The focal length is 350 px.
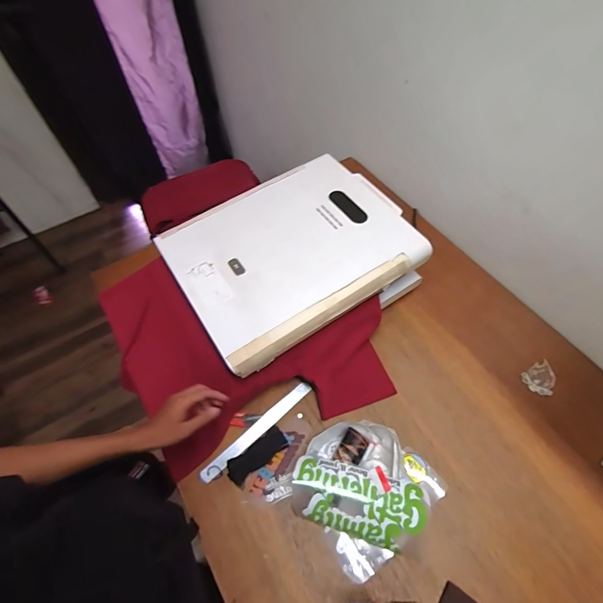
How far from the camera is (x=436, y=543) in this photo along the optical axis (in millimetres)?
644

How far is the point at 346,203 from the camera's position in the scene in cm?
86.3

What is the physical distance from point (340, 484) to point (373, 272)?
0.41 m

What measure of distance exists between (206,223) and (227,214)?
53 millimetres

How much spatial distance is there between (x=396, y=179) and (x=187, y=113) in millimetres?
1256

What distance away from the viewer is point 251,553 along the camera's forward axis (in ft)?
2.12

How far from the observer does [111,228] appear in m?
2.15

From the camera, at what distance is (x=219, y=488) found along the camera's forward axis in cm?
69.8

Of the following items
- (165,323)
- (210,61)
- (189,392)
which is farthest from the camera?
(210,61)

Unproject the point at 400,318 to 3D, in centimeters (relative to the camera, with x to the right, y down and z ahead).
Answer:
(24.5, 4.2, 87.3)

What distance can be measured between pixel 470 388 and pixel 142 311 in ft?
2.52

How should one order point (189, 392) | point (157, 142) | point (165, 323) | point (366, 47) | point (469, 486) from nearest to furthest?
point (189, 392) → point (469, 486) → point (165, 323) → point (366, 47) → point (157, 142)

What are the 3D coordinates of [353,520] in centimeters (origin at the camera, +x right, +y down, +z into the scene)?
(9.1, 38.5, 62.2)

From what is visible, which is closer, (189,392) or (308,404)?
(189,392)

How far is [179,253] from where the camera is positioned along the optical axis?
821mm

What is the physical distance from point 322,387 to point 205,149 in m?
1.94

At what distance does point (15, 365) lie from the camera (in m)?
1.71

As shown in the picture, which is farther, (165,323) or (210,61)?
(210,61)

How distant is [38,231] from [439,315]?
2252 millimetres

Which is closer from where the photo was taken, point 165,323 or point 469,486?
point 469,486

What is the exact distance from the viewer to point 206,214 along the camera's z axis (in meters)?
0.86

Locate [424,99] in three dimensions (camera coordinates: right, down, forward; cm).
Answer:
(58.0, -95.1, 166.9)

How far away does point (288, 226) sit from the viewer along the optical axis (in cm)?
81.9
